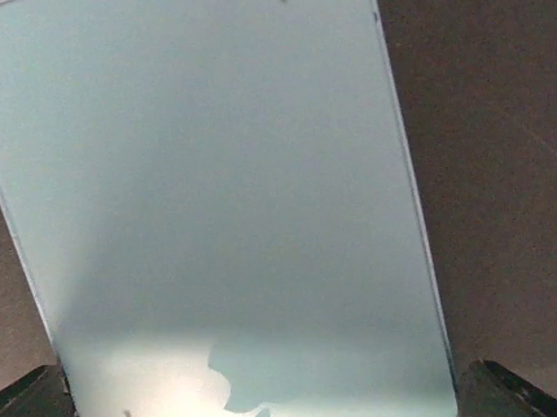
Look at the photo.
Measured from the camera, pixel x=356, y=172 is 0.09 meters away.
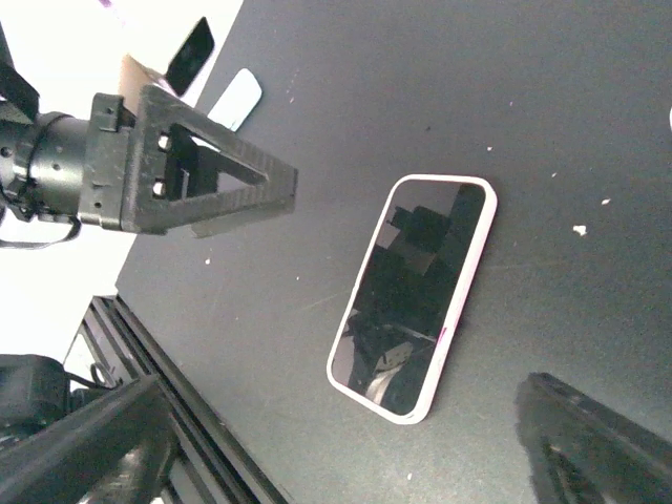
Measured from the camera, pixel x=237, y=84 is 0.54 meters away.
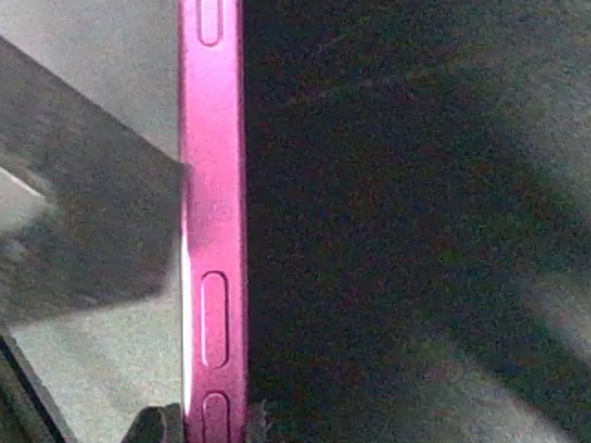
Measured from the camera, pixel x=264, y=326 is 0.15 meters away.
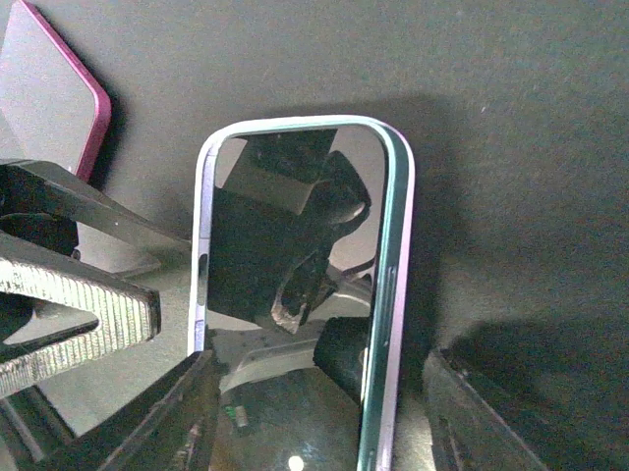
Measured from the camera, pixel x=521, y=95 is 0.09 meters away.
